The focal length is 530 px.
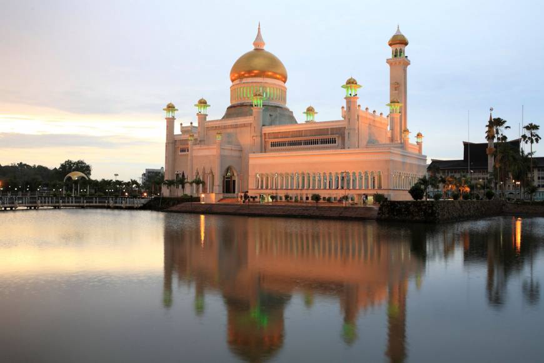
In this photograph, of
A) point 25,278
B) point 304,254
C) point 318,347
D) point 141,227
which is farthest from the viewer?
point 141,227

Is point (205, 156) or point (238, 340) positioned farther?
point (205, 156)

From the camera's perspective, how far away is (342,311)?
10492mm

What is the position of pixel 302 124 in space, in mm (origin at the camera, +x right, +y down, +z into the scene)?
(3352, -6163, 57281)

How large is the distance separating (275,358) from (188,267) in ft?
27.3

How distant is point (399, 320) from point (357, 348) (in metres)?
1.94

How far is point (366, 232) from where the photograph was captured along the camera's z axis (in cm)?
2869

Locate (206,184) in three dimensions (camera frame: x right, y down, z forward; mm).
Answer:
(-7548, 361, 61094)

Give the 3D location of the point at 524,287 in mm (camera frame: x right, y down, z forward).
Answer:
(6329, 2651, 13266)

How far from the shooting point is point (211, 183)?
60781 millimetres

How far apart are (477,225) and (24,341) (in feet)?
107

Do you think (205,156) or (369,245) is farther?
(205,156)

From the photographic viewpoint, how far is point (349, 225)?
3359 cm

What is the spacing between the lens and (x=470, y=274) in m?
15.1

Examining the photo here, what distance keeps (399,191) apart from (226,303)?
40.7 m

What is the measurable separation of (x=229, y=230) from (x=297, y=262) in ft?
42.4

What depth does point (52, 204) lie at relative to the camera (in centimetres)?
5969

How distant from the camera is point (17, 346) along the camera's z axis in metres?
8.23

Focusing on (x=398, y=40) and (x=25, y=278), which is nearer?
(x=25, y=278)

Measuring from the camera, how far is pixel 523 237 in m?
26.4

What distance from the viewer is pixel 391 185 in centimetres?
4822

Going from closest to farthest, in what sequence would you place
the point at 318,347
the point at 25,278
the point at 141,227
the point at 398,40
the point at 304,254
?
the point at 318,347 < the point at 25,278 < the point at 304,254 < the point at 141,227 < the point at 398,40

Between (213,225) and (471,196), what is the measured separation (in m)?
34.0
